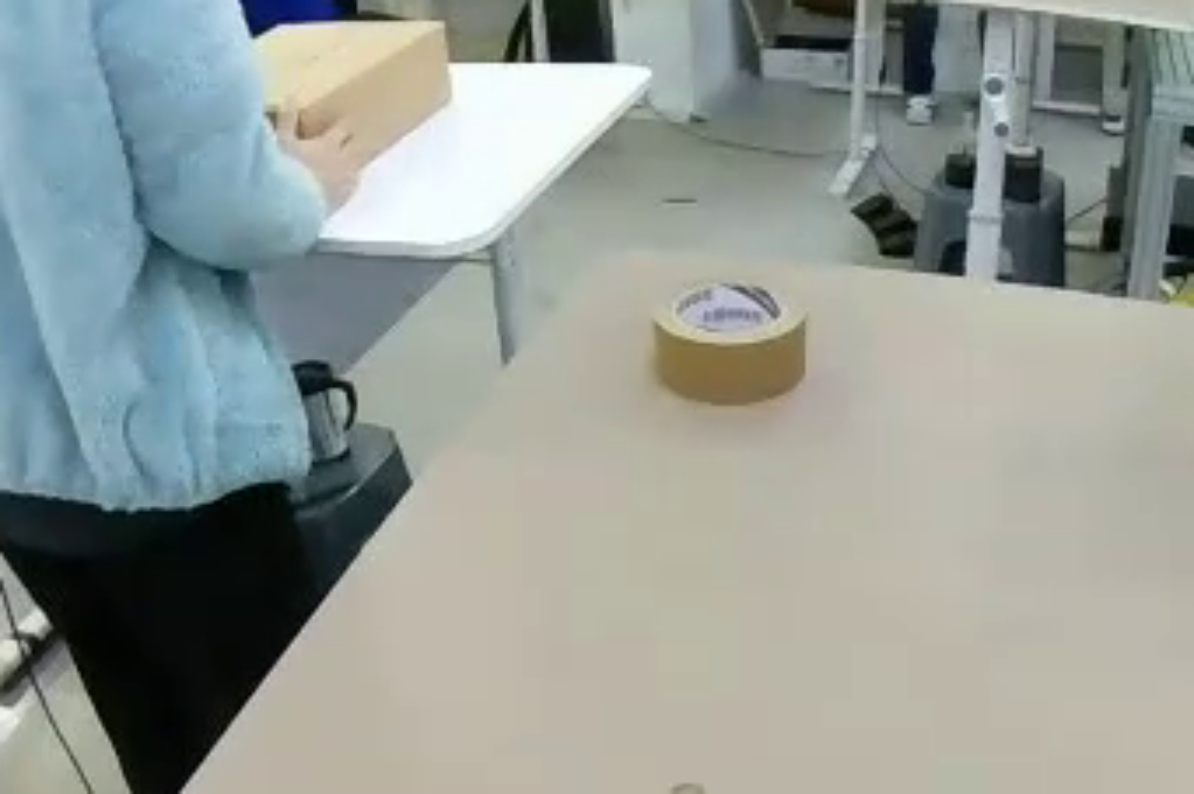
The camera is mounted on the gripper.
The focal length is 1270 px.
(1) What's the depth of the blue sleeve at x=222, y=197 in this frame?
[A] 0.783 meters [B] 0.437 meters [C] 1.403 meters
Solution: [A] 0.783 meters
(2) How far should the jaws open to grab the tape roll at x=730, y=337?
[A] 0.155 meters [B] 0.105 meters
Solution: [B] 0.105 meters
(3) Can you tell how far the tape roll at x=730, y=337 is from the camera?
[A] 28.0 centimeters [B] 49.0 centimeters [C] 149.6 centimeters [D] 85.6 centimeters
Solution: [D] 85.6 centimeters
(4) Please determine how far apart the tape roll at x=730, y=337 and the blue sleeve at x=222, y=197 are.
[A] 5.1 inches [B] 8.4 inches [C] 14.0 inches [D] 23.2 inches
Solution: [C] 14.0 inches
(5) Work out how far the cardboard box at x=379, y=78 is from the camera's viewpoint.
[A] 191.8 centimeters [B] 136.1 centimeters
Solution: [B] 136.1 centimeters
